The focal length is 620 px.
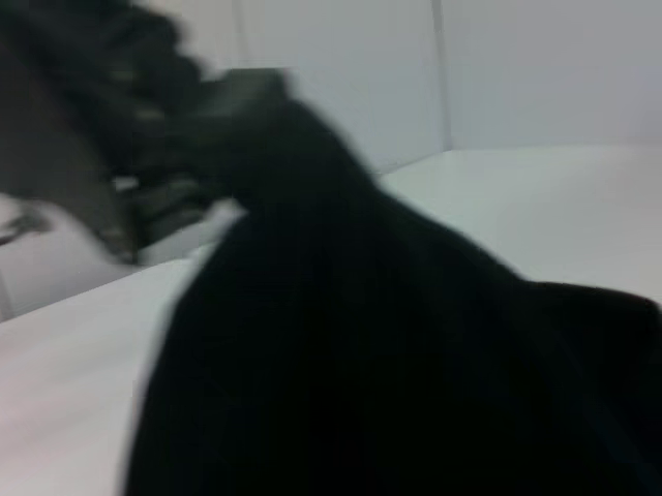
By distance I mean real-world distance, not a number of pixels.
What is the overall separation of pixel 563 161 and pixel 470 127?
10.14 inches

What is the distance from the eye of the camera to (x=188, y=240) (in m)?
0.899

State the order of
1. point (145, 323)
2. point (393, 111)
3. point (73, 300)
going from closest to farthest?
1. point (145, 323)
2. point (73, 300)
3. point (393, 111)

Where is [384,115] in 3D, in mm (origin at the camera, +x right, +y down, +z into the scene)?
(82, -233, 1087)

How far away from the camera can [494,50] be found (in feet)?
3.551

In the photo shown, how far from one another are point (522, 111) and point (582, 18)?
0.177m

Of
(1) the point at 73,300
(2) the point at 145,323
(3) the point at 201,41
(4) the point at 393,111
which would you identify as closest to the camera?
(2) the point at 145,323

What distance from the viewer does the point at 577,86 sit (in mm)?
1003

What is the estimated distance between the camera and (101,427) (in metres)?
0.434

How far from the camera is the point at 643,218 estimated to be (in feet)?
2.110

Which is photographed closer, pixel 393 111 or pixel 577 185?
pixel 577 185

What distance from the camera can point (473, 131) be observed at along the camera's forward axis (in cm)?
117.2

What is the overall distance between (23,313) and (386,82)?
0.667 metres

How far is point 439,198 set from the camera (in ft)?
2.869

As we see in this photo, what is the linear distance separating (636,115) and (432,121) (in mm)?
347

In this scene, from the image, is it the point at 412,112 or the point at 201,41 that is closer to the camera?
the point at 201,41

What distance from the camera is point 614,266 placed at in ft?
1.781

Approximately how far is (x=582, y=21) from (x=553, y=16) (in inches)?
1.91

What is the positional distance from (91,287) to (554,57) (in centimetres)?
78.2

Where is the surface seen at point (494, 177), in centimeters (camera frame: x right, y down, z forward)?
(23.6, -10.8, 93.8)

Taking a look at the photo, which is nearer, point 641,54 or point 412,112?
point 641,54

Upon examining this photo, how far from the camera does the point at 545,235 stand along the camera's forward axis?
652 mm

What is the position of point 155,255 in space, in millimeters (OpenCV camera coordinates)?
(-251, 9, 869)
